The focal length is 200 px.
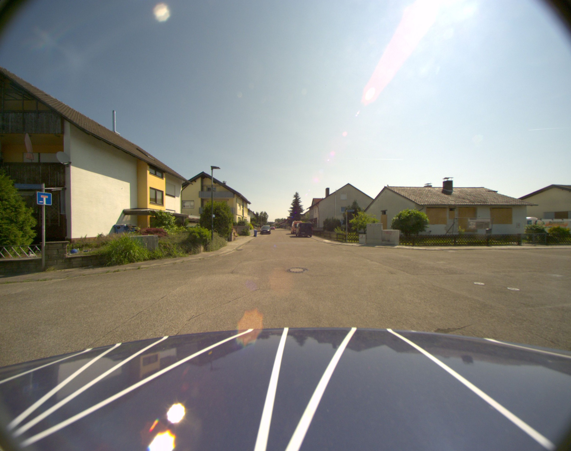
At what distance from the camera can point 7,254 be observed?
8.30 metres

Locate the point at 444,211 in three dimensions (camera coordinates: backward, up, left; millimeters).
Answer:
(-19374, 1599, -15207)

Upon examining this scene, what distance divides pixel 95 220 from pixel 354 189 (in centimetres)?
3967

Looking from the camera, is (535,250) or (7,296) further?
(535,250)

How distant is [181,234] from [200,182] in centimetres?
2404

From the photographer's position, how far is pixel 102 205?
42.6 feet

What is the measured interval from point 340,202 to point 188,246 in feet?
116

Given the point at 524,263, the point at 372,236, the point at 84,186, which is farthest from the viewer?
the point at 372,236

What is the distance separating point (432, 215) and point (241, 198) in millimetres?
31086

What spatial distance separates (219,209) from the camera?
49.3ft

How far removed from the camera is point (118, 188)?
1425 cm

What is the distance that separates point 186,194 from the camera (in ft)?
114

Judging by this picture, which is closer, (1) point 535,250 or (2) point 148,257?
(2) point 148,257

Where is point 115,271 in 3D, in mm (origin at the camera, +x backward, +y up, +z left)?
(-7550, -1650, 6422)

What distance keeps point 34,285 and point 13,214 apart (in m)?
5.23

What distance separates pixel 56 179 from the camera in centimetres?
1073

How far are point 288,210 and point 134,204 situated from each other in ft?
193

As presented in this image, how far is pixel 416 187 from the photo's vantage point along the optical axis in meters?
24.0

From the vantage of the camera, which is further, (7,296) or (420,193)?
(420,193)

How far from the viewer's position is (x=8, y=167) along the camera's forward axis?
10.6 metres

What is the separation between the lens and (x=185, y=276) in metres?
6.84

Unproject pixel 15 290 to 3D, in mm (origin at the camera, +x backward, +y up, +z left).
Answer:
(-5657, -1756, 7642)

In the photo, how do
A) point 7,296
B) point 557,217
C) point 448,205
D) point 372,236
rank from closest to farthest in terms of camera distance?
point 7,296
point 372,236
point 448,205
point 557,217
